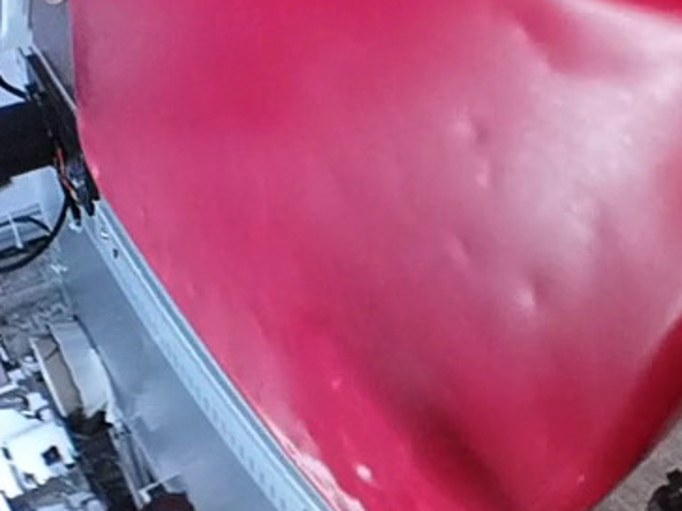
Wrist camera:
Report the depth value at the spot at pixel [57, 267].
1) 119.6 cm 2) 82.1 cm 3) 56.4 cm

2

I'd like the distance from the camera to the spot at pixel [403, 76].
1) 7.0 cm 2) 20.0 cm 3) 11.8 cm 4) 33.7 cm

1

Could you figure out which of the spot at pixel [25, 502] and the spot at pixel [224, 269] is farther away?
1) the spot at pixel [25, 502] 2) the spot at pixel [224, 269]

1

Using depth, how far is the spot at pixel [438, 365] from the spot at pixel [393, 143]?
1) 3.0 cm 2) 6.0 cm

1

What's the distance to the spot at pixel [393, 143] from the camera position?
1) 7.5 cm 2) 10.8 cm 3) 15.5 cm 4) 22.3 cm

1

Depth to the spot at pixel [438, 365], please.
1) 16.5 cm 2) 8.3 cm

2

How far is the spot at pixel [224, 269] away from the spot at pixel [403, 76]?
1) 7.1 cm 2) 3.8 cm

1

